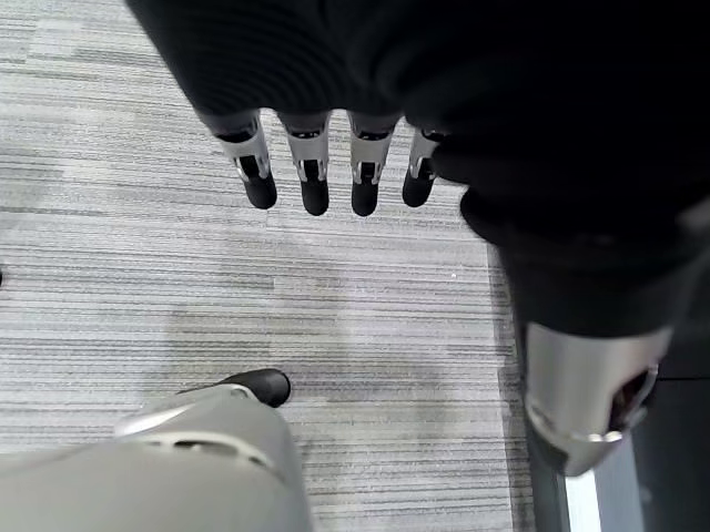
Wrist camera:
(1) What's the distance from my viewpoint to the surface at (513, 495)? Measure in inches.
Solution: Around 23.0 inches
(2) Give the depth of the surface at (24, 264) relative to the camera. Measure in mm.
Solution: Around 542 millimetres
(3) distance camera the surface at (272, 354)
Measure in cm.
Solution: Around 57.2 centimetres
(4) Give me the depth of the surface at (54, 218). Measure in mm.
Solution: Around 562 millimetres
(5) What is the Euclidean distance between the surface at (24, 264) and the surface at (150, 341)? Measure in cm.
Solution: Around 23.2 centimetres
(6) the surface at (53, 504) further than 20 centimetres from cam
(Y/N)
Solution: N
